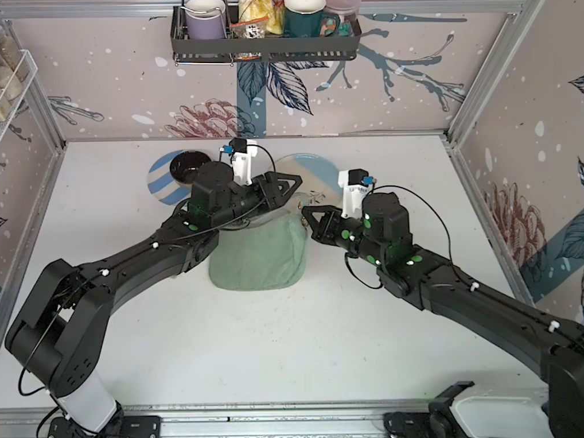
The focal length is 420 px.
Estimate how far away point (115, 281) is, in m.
0.501
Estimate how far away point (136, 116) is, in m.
1.229
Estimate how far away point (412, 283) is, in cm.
60.2
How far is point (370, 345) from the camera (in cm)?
85.4
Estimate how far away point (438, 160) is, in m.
1.197
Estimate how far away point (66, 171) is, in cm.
117.8
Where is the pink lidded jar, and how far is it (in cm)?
(343, 2), 86.0 cm
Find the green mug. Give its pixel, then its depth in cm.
(306, 12), 81.3 cm
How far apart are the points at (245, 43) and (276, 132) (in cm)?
43.8
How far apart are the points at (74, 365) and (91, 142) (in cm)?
90.0
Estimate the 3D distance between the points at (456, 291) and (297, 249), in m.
0.296
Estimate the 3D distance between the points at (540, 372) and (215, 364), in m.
0.557
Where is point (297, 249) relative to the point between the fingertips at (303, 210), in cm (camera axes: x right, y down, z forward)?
-1.9, 7.0, -4.2
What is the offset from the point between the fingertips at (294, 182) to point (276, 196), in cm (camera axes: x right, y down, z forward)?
-4.2, 2.2, -7.3
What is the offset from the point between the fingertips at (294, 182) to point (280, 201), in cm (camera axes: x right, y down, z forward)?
-3.6, 3.1, -7.4
